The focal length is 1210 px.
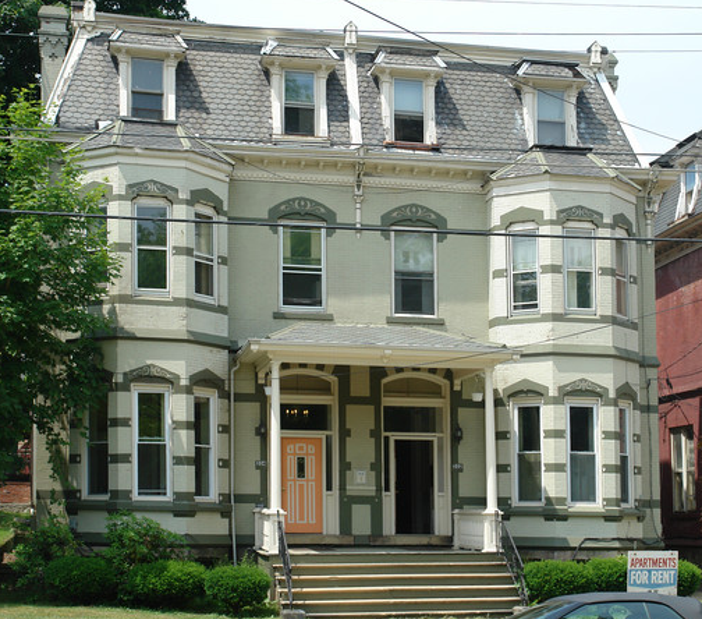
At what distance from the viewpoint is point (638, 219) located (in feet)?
90.0

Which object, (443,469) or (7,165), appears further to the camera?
(443,469)

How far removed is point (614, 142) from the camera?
2777 centimetres

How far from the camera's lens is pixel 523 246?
86.2ft

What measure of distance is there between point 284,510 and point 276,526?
2.27m

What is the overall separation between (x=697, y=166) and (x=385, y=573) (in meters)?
17.4

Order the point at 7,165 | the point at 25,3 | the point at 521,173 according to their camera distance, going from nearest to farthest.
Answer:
the point at 7,165 → the point at 521,173 → the point at 25,3

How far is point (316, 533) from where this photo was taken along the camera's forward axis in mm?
25392

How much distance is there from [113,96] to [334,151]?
491cm

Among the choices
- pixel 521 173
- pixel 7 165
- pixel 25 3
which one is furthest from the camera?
pixel 25 3

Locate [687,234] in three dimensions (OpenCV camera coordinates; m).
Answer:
(9.08, -2.01, 32.68)

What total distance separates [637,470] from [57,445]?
1231 centimetres

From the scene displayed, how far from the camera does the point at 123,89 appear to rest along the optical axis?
25.5m

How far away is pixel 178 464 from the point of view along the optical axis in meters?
23.7

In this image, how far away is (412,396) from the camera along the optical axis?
26.4 meters

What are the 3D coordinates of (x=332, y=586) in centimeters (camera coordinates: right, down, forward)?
(-35, 507, 2213)

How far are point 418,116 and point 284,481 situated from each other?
28.6ft

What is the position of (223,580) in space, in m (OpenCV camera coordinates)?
(-2.20, 4.67, 20.79)

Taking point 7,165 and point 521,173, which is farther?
point 521,173

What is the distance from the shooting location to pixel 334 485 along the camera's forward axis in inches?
1003

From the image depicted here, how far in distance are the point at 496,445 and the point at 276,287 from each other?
228 inches

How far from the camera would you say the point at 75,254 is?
72.7ft

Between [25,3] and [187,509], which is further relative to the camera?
[25,3]
